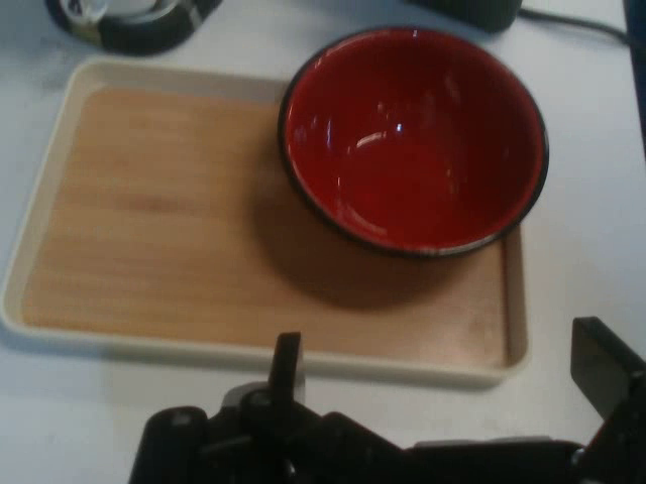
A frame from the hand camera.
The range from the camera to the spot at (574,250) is 0.39 m.
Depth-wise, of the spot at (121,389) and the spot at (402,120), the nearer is the spot at (121,389).
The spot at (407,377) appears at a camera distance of 0.35 m.
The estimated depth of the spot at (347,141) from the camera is 0.40 m.
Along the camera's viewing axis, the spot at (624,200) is 0.41 m out.
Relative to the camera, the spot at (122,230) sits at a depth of 0.37 m.
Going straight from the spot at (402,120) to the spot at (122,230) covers 0.19 m.
